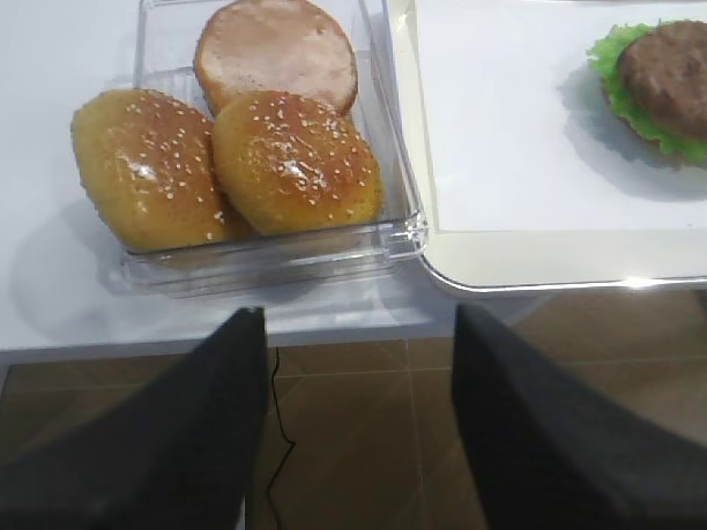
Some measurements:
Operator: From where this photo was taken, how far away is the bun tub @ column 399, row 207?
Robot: 266 mm, roughly.
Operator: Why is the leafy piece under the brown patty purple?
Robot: The leafy piece under the patty isn't purple; it's green.
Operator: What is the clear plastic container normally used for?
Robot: Holding or storing things
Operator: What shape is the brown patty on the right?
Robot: Round and fairly flat
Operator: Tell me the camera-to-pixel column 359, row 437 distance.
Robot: About 1051 mm from the camera.
